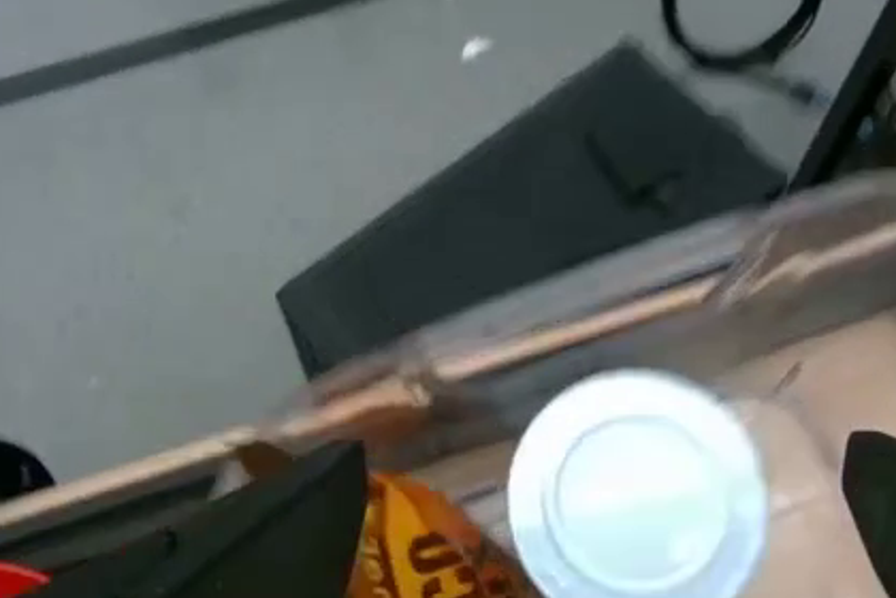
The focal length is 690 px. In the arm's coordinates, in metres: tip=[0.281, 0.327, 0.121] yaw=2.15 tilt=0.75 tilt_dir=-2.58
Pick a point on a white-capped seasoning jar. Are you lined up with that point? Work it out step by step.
White-capped seasoning jar: at (638, 505)
Where the gripper would land if it went straight down: (594, 472)
Gap right in the image ≈ 0.008 m
Gap up in the image ≈ -0.005 m
Image right, in the arm's axes = (cos(yaw), sin(yaw)) = (cos(2.15), sin(2.15)) = (-0.547, 0.837)
Image up, in the arm's axes = (-sin(yaw), cos(yaw)) = (-0.837, -0.547)
Move = gap right × image right + gap up × image up = 0.008 × (-0.547, 0.837) + (-0.005) × (-0.837, -0.547) = (0.000, 0.009) m
Goal = tip + move = (0.281, 0.327) + (0.000, 0.009) = (0.281, 0.336) m
Length of the move = √(0.000² + 0.009²) = 0.009 m
Lined up (within 0.02 m)? 0.009 < 0.02, so yes
